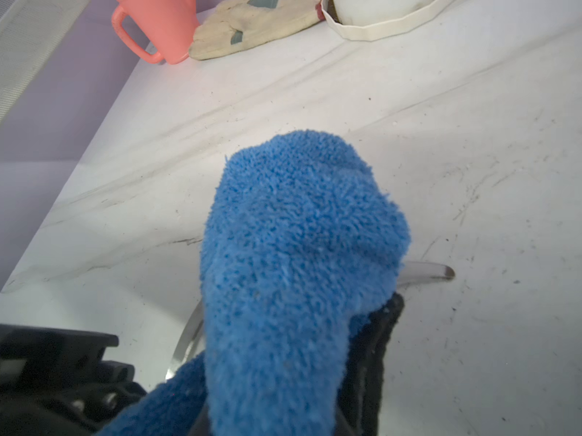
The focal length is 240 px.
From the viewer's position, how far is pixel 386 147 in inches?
9.41

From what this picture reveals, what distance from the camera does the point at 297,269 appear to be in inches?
2.38

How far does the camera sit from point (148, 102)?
438mm

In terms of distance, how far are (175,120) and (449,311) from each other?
41.5 cm

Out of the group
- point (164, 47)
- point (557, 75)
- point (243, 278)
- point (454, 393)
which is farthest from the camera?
point (164, 47)

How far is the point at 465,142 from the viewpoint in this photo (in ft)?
0.71

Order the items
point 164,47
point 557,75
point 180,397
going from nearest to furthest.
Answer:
point 180,397 < point 557,75 < point 164,47

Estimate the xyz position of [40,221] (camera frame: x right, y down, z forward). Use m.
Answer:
(-0.511, 0.007, 0.448)

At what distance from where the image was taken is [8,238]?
0.41 metres

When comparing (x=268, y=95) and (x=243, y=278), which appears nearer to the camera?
(x=243, y=278)

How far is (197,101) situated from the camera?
0.38 m

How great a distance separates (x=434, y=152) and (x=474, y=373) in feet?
0.50

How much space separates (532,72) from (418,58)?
91 mm

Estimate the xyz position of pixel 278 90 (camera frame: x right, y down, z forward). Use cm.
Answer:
(-1.8, -15.8, 32.0)

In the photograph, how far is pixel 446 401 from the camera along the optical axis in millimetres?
162

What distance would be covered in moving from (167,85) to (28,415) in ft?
1.60

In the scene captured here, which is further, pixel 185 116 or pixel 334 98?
pixel 185 116

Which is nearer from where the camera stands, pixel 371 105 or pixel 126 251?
pixel 371 105

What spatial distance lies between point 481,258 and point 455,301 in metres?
0.03

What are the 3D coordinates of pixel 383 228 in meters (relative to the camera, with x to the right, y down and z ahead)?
(0.025, 0.003, 0.072)

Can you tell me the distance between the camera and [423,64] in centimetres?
25.9

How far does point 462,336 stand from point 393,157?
0.455 feet

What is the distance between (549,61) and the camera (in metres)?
0.22
